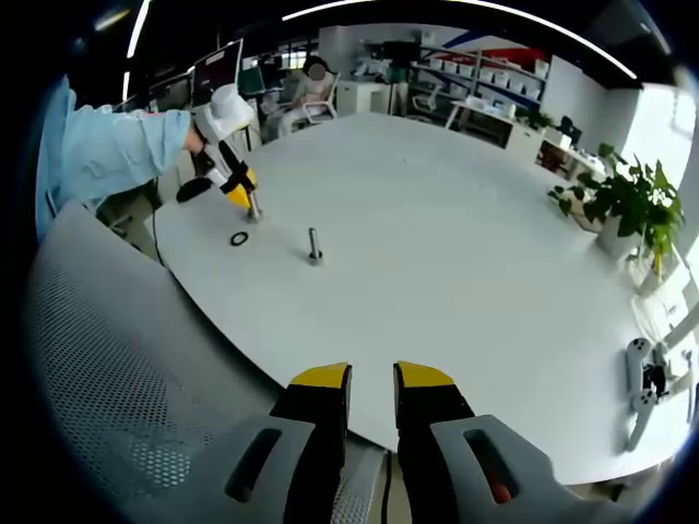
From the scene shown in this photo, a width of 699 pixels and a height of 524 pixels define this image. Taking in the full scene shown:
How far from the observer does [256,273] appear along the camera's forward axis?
31.4 cm

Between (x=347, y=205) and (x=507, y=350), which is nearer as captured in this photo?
(x=507, y=350)

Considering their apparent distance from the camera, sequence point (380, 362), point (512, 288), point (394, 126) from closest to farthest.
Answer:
1. point (380, 362)
2. point (512, 288)
3. point (394, 126)

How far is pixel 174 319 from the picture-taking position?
248mm

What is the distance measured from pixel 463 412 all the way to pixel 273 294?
0.914 ft

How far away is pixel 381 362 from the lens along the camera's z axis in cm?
23.7

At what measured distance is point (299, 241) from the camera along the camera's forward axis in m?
0.362

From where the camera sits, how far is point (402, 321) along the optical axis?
0.274 metres

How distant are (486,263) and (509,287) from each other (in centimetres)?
5.7

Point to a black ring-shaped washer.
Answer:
(238,236)

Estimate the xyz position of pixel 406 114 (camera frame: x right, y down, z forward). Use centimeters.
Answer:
(84.2, -293.2, 385.8)

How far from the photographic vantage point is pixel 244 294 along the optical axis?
288mm

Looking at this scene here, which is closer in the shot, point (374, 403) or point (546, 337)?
point (374, 403)

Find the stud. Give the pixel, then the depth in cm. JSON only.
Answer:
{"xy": [255, 212], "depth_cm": 38.3}

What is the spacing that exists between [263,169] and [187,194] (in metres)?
0.225

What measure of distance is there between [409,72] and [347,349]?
4392mm

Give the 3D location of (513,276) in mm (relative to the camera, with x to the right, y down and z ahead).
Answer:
(250, 24, 329)

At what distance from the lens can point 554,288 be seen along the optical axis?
31.3 centimetres

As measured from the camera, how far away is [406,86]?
338.8cm

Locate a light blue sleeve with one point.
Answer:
[109,154]
